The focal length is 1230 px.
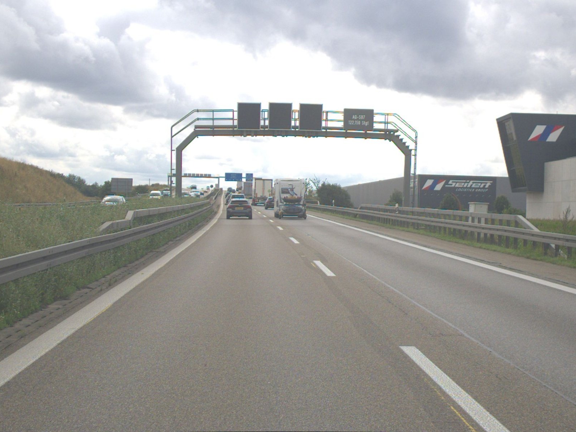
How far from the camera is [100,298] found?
19032 mm

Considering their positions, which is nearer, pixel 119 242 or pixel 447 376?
pixel 447 376

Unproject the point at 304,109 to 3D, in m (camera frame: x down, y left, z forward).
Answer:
(-6.23, -0.95, 72.62)

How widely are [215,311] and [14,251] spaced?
299 centimetres

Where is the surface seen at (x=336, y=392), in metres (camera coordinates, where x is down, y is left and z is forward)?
(1.42, -0.39, 9.98)

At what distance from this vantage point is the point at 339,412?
29.1ft

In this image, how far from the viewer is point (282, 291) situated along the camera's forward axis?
2039 cm

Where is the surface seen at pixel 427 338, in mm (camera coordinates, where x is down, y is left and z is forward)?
(1370, -1565, 13913)

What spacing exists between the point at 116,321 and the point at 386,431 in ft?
25.5

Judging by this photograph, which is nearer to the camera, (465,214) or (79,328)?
(79,328)

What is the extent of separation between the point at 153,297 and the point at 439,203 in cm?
5180

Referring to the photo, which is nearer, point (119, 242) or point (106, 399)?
point (106, 399)

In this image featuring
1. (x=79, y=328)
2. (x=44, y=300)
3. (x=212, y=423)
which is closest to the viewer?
(x=212, y=423)

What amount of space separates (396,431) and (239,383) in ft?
7.72

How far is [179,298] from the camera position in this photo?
1899cm

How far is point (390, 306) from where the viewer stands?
59.1 feet

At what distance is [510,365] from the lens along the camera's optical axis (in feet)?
38.3

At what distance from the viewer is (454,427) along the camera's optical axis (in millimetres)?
8430

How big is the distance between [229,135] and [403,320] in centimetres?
5792

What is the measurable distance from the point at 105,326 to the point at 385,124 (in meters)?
60.1

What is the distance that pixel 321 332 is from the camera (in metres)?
14.5

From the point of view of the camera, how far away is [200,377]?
10.7 m

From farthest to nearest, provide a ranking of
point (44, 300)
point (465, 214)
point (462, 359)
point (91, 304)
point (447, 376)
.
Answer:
point (465, 214) → point (91, 304) → point (44, 300) → point (462, 359) → point (447, 376)
